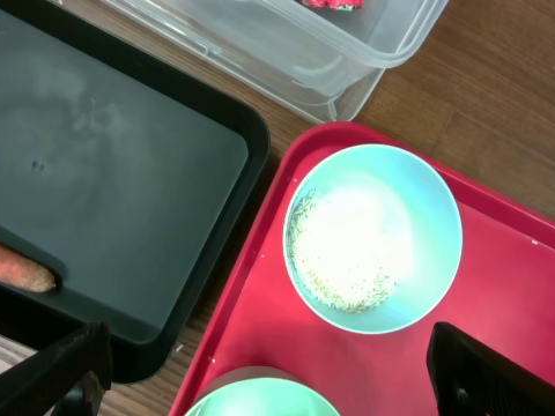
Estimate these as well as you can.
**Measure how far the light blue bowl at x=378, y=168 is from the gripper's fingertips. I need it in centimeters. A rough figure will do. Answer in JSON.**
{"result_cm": 19}

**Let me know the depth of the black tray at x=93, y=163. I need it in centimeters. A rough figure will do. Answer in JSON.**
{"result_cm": 25}

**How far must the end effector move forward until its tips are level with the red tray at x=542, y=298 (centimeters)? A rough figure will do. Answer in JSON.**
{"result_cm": 17}

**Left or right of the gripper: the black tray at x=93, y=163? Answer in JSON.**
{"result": "left"}

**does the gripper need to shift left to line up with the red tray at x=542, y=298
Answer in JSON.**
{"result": false}

